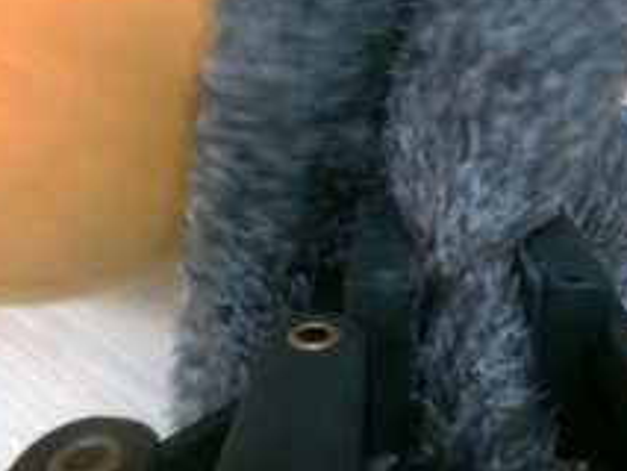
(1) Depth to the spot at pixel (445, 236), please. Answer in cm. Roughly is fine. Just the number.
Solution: 8
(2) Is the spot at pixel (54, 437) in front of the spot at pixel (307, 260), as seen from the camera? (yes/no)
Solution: Yes
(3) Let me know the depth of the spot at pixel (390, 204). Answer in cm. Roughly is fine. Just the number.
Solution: 9
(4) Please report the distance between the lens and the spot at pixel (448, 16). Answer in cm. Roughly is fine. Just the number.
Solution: 8
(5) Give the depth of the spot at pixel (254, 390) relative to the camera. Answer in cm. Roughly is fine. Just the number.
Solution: 7
